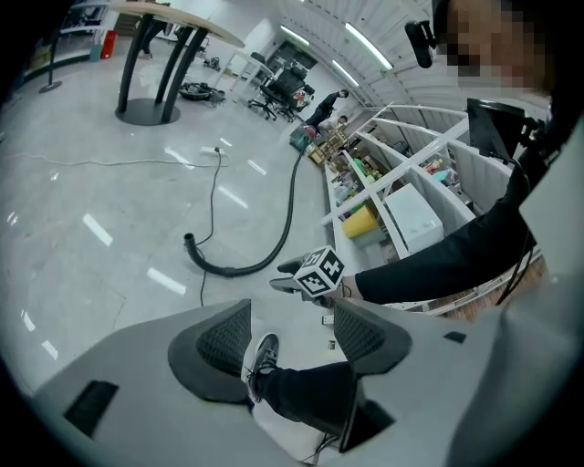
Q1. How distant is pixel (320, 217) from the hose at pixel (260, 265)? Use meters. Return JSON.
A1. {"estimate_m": 1.01}

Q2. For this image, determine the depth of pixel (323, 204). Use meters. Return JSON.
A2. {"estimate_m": 1.78}

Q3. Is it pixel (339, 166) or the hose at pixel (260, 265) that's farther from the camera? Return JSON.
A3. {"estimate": "pixel (339, 166)"}

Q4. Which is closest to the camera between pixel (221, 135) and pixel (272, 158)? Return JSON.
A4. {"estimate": "pixel (221, 135)"}

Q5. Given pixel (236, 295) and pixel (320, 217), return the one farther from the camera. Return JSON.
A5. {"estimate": "pixel (320, 217)"}

